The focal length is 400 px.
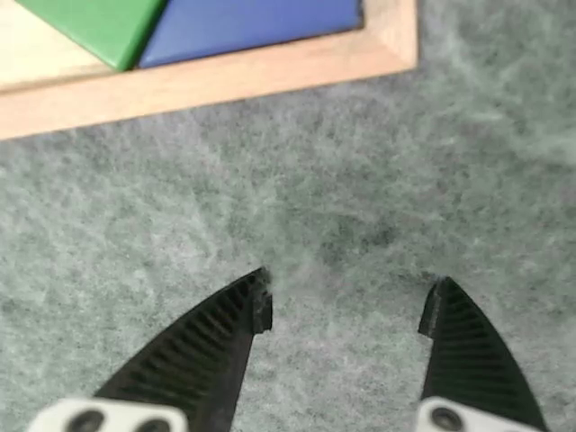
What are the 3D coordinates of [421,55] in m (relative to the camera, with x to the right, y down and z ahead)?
(0.029, -0.038, 0.096)

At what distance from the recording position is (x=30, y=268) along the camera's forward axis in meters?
0.125

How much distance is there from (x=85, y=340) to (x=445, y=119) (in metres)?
0.131

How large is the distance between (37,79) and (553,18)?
0.401ft

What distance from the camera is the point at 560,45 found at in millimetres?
95

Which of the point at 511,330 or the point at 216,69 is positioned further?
the point at 511,330

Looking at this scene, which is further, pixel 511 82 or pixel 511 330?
pixel 511 330

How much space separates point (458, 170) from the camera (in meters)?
0.108

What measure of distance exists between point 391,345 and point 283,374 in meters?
0.038

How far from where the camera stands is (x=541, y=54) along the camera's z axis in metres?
0.096

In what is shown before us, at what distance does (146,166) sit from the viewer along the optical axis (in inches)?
4.35

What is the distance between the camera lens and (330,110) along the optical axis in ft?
0.336

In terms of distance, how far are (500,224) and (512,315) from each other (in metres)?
0.033

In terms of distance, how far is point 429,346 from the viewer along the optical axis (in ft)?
0.435

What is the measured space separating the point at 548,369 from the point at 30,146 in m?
0.173

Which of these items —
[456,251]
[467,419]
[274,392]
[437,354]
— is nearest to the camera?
[467,419]

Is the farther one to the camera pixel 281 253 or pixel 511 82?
pixel 281 253

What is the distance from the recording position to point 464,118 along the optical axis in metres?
0.102

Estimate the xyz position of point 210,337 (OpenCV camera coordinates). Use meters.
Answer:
(-0.021, 0.029, 0.097)

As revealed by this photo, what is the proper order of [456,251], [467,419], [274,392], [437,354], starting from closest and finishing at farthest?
1. [467,419]
2. [437,354]
3. [456,251]
4. [274,392]

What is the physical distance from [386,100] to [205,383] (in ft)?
0.254

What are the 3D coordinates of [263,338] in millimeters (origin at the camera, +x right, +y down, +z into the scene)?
(-11, 40, 134)

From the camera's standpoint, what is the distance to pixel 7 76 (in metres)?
0.098
